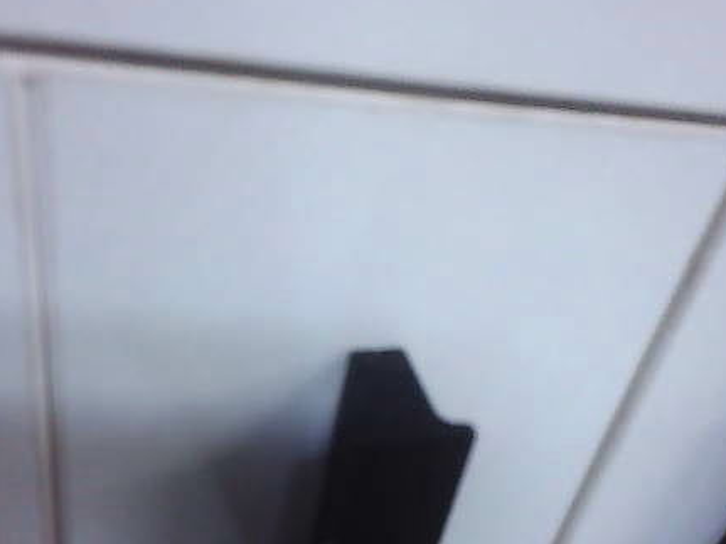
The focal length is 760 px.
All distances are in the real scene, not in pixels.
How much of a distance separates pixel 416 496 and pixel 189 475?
1.10 inches

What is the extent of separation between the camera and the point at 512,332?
85mm

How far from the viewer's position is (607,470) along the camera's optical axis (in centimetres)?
10.1

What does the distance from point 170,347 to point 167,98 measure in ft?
0.084

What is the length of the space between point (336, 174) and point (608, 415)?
5.0cm

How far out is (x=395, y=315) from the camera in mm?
80

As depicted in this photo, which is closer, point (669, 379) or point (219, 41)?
point (219, 41)

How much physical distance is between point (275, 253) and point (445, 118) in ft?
0.066

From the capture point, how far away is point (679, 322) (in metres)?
0.089

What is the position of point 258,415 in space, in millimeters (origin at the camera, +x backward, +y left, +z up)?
(-84, 11, -16)

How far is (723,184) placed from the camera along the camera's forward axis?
3.10 inches

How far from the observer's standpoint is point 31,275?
71mm

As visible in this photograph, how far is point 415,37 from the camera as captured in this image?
0.213 ft

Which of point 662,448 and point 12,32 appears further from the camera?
point 662,448

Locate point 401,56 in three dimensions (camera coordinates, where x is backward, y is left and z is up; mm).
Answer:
(-65, -3, 18)

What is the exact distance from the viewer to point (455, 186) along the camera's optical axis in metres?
0.073

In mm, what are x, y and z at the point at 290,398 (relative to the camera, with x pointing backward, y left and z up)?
(-83, 8, -14)

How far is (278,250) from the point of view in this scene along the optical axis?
73 millimetres
